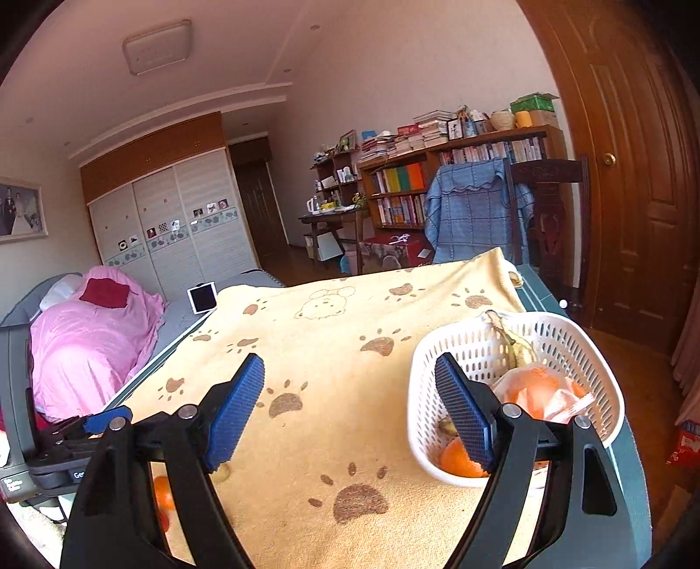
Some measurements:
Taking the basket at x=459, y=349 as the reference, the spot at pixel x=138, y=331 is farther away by 3.7 feet.
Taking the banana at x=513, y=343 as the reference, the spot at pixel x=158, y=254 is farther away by 9.7 feet.
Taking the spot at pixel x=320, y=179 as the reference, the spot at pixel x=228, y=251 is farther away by 1.8 feet.
